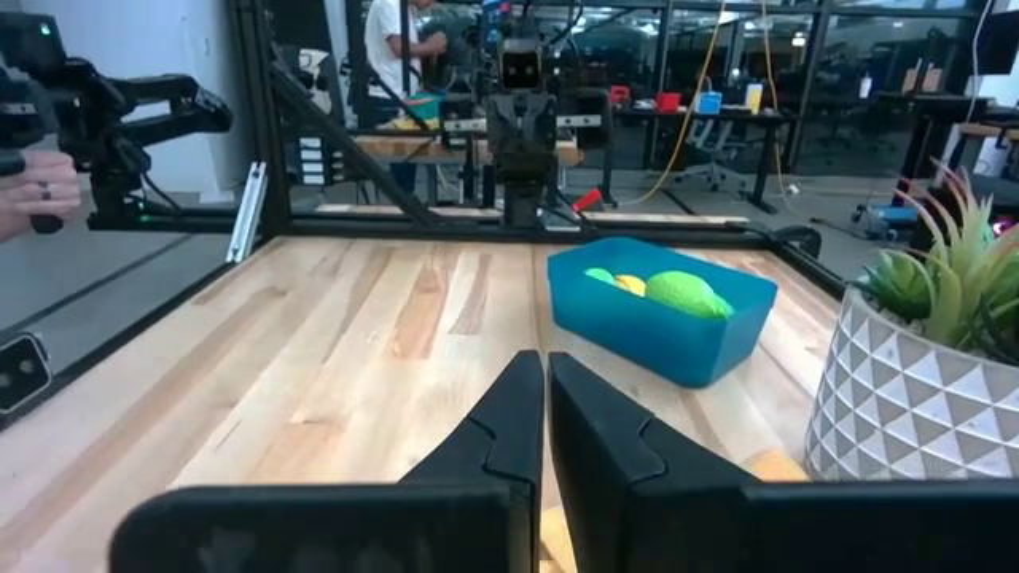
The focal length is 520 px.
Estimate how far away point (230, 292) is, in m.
0.576
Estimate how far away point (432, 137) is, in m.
1.809
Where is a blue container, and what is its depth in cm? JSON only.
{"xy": [688, 347], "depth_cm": 41.3}
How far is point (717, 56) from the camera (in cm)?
409.4
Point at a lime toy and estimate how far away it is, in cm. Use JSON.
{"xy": [677, 288], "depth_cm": 44.6}
